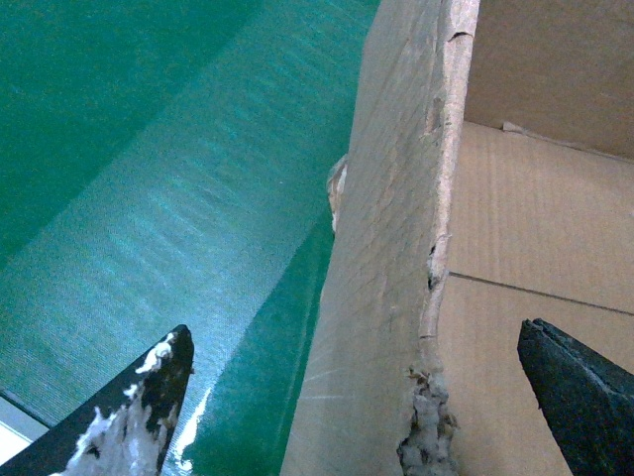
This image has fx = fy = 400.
The glossy dark-green conveyor belt is on the left or the right of the end effector? Answer: Left
Given the gripper's current pointing direction, how far ahead of the fingertips is the glossy dark-green conveyor belt, in cm? Answer: 23.2 centimetres
